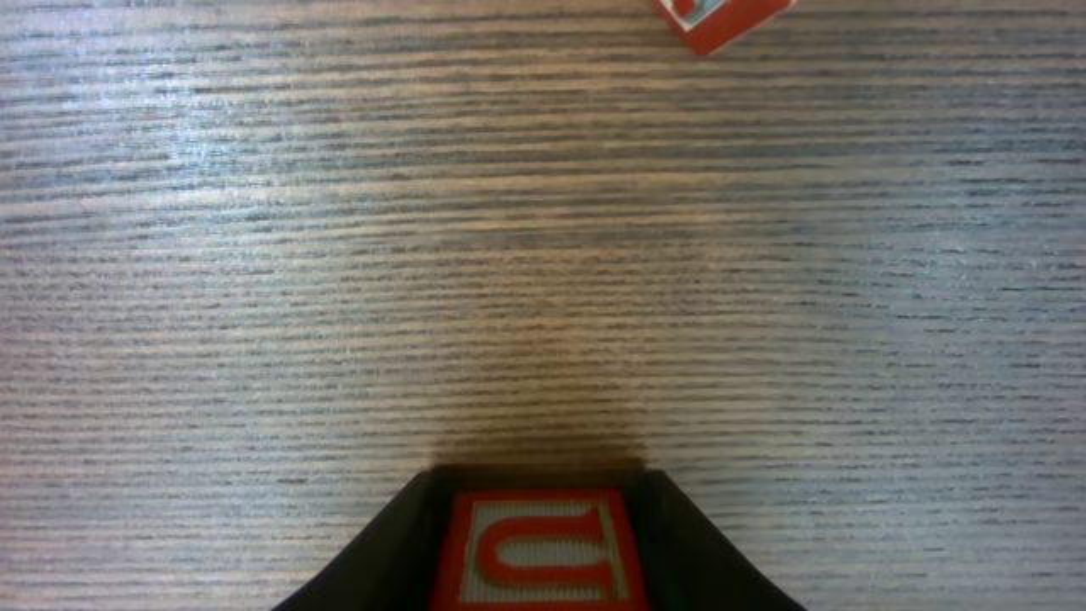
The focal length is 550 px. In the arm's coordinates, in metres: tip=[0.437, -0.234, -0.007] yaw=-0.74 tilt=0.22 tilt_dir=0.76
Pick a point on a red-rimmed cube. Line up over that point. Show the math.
Red-rimmed cube: pixel (540, 550)
Where the gripper would land: (537, 501)
Gap right in the image ≈ 0.000 m
Gap up in the image ≈ 0.001 m
Image right, in the arm's axes = (cos(yaw), sin(yaw)) = (cos(-0.74), sin(-0.74)) = (0.738, -0.674)
Image up, in the arm's axes = (-sin(yaw), cos(yaw)) = (0.674, 0.738)
Move = gap right × image right + gap up × image up = 0.000 × (0.738, -0.674) + 0.001 × (0.674, 0.738) = (0.001, 0.001) m
New position = tip + move = (0.437, -0.234) + (0.001, 0.001) = (0.438, -0.233) m
Length of the move = √(0.001² + 0.001²) = 0.001 m
Lined up already (within 0.02 m)? 0.001 < 0.02, so yes
